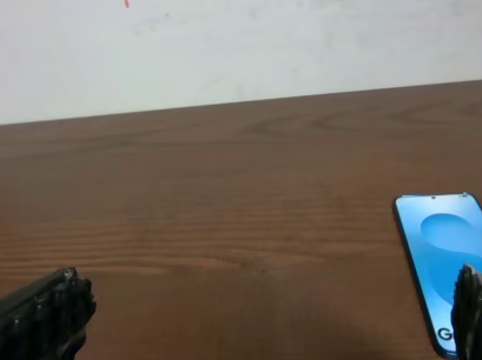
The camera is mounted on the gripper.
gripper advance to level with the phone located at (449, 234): 18.8 cm
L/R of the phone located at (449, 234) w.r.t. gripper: Right
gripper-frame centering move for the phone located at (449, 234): Right 14.6 cm, down 12.5 cm
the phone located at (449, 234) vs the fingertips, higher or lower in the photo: Higher
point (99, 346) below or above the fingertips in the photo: Below
